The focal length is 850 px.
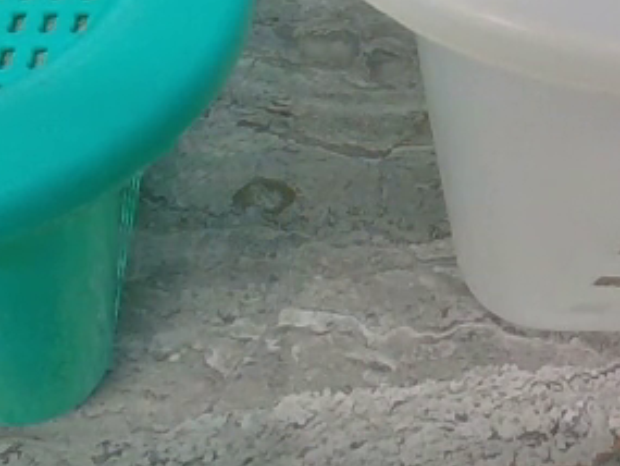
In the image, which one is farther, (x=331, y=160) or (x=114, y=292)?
(x=331, y=160)

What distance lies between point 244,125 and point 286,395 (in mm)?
78

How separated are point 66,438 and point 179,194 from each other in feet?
0.215

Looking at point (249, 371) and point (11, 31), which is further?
point (11, 31)

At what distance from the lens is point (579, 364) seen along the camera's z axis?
0.572 ft

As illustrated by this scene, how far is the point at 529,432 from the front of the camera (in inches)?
6.48

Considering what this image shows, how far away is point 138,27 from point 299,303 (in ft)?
0.377

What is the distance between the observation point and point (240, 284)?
0.186 m

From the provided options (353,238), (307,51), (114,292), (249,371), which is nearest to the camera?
(114,292)

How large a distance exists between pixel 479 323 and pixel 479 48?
0.357ft

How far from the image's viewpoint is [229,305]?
18.3 cm

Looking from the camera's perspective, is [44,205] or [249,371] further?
[249,371]

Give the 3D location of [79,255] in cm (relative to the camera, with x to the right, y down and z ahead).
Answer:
(-3.1, 0.3, 11.3)

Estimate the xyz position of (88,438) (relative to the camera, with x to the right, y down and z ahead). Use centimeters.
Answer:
(-4.3, 4.0, 16.2)

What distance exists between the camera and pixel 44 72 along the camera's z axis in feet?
0.233

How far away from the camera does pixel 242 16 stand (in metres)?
0.077

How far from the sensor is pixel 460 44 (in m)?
0.080

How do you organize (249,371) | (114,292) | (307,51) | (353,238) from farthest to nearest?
(307,51) > (353,238) > (249,371) > (114,292)

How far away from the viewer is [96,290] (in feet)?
0.424

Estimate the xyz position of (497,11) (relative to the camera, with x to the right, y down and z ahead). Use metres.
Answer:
(0.017, -0.020, 0.079)

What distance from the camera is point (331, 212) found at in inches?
7.86

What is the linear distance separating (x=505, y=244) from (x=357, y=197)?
2.61 inches

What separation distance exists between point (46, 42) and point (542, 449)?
16.5 cm
